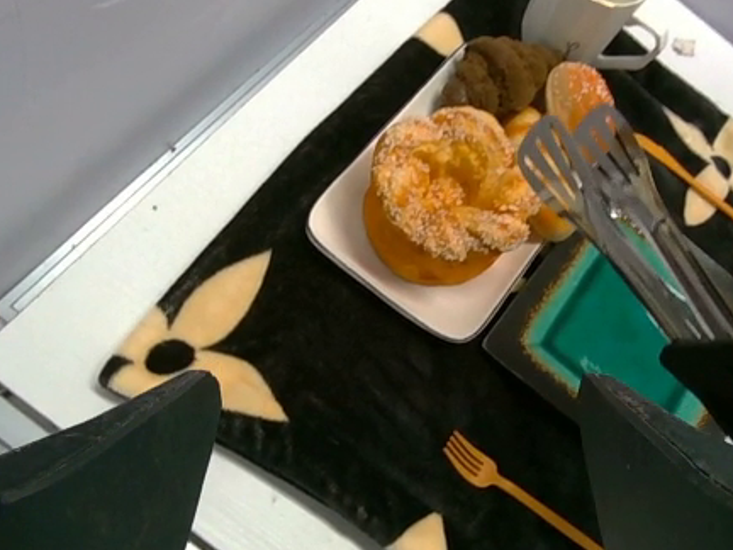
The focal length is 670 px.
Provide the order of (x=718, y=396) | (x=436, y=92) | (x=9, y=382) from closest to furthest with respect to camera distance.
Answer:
(x=718, y=396)
(x=9, y=382)
(x=436, y=92)

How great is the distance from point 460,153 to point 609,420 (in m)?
0.366

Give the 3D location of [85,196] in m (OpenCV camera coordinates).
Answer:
(-0.205, -0.057, 0.508)

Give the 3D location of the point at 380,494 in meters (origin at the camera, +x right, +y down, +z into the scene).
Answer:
(0.010, 0.149, 0.444)

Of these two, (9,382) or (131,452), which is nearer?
(131,452)

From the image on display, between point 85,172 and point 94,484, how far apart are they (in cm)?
44.4

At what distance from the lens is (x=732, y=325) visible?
331 mm

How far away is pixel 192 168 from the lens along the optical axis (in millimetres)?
527

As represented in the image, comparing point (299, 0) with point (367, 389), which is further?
point (299, 0)

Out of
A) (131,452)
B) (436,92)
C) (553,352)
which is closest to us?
(131,452)

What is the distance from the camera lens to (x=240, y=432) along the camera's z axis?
1.438 ft

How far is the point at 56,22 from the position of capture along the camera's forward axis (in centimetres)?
37.9

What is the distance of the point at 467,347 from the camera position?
1.629ft

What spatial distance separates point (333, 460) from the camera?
0.445 m

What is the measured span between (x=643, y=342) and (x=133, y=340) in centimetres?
39.5

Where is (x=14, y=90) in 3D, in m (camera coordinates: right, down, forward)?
(-0.193, -0.101, 0.387)

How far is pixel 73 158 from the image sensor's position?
478mm

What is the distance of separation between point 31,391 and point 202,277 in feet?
0.436

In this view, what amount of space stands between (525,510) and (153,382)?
0.898 ft

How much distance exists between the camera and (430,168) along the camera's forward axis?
0.467m

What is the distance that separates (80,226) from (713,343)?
0.432 meters

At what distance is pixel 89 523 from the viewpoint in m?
0.096
